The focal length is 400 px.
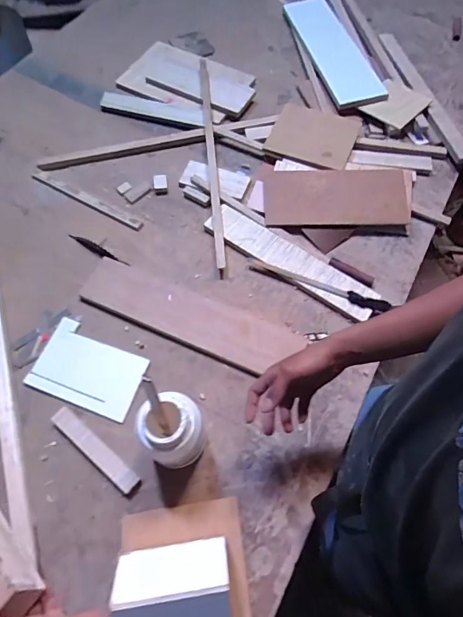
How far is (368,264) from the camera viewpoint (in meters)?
0.866

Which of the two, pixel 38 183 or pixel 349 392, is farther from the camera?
pixel 38 183

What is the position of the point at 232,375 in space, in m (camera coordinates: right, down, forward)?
(0.002, 0.127, 0.749)

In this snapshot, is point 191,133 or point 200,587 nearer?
point 200,587

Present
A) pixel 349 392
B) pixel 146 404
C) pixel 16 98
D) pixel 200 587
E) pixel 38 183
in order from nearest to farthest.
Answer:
pixel 200 587, pixel 146 404, pixel 349 392, pixel 38 183, pixel 16 98

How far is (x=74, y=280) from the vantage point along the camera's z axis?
32.49 inches

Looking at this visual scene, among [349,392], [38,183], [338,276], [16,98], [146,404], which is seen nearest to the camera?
[146,404]

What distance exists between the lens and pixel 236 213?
0.899m

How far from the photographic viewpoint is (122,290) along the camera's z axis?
807 millimetres

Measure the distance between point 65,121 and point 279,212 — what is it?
0.681 meters

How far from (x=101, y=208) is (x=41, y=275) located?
0.712 ft

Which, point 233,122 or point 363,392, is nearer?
point 363,392

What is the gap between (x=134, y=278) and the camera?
32.60 inches

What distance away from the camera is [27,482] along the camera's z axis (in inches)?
25.67

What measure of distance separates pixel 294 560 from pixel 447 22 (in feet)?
5.310

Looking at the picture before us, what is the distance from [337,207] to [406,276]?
214 millimetres

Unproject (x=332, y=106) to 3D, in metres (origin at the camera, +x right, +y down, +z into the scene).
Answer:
(0.267, -0.535, 1.051)

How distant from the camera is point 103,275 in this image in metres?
0.829

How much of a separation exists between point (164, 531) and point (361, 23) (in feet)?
5.041

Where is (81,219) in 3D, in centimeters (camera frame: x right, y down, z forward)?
(-34.2, -20.4, 90.8)

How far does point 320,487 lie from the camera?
0.662m

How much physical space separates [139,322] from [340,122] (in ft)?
2.390

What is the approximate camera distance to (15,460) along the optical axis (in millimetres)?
664
